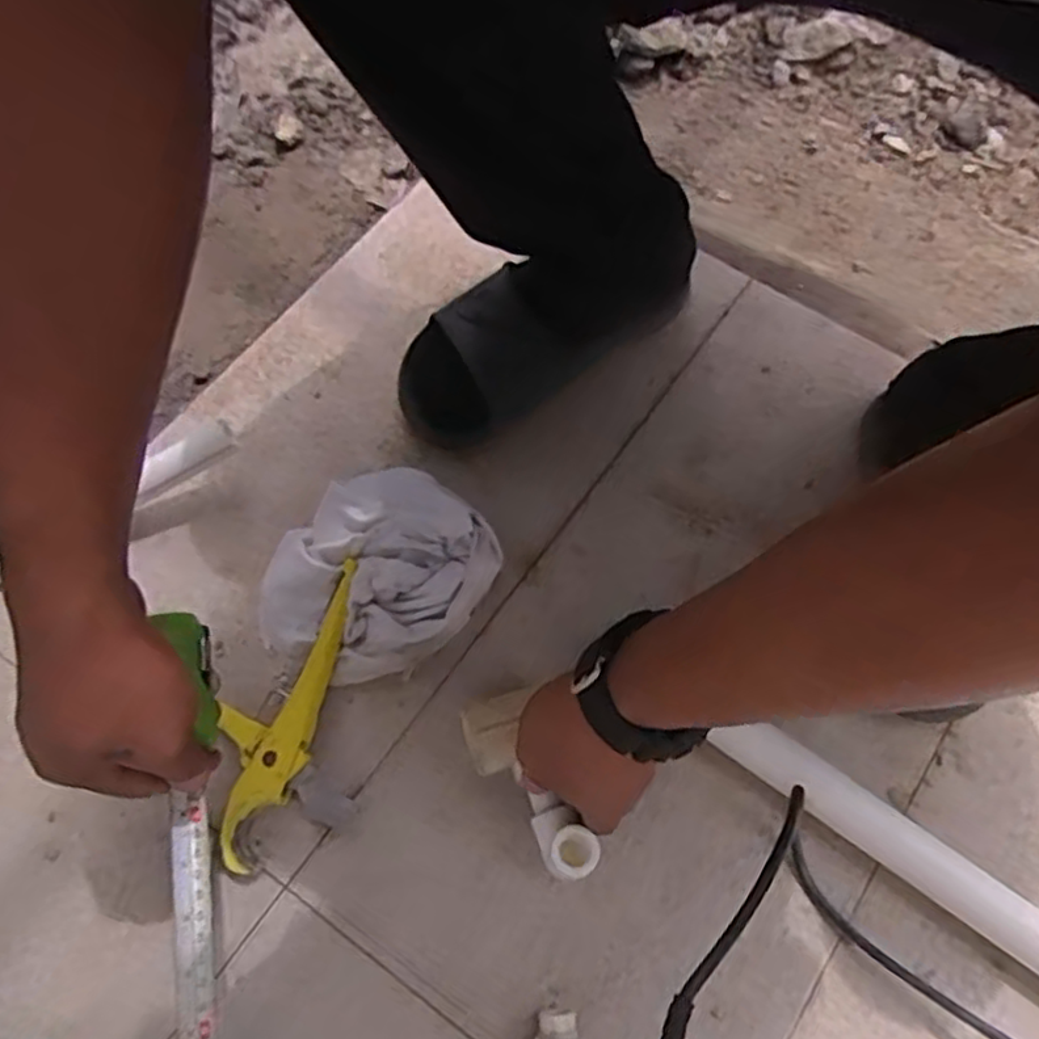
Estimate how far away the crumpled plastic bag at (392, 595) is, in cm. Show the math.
Edge pixels: (428, 473), (286, 658)
Actual size ≈ 16.0 cm
Size in the image = √((428 - 286)² + (658 - 473)²) = 233 px
Focal length ≈ 800 px
Depth = focal length · actual size / size in the image = 800 · 16.0 / 233 = 54.9 cm
